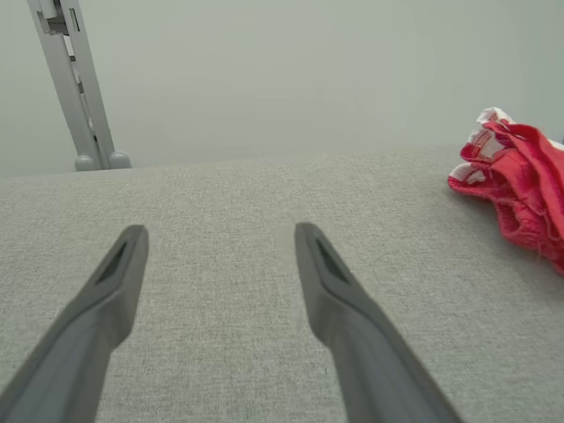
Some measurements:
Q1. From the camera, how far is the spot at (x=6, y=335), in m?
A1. About 0.187 m from the camera.

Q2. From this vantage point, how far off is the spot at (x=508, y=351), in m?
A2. I'd say 0.211 m.

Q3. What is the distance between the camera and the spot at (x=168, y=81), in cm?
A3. It's about 63.1 cm away.

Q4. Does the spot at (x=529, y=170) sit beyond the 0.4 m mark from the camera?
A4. no

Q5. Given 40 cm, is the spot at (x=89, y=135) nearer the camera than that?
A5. no

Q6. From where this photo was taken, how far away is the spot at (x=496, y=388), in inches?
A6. Close to 7.6 in.

